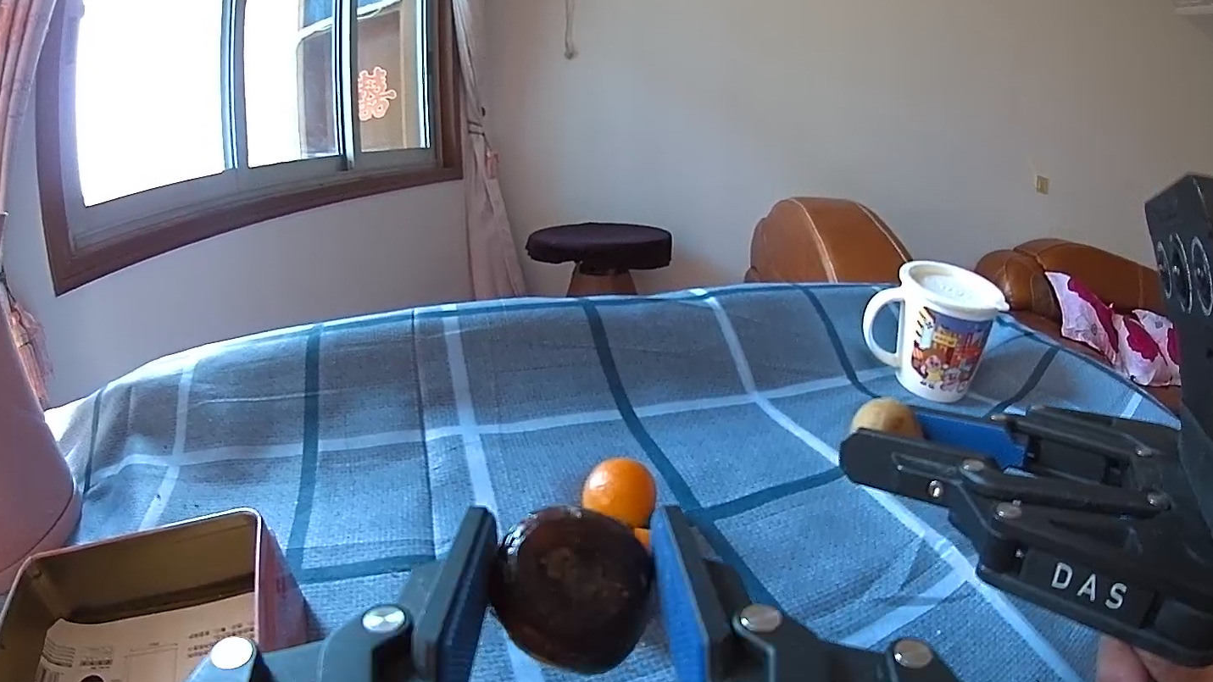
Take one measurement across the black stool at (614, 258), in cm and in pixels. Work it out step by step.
Physical size ≈ 55.6 cm
Edges: (531, 258), (670, 258)
Size in the image = 670 − 531 = 139 px
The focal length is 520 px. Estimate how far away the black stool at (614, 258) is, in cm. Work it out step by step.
Distance = focal length × physical size / size in the image = 520 × 55.6 / 139 = 208.0 cm
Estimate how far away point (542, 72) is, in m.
2.179
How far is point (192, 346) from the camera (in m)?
0.991
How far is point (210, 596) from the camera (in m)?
0.187
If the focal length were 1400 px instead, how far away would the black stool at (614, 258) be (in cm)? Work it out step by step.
Distance = focal length × physical size / size in the image = 1400 × 55.6 / 139 = 560.0 cm
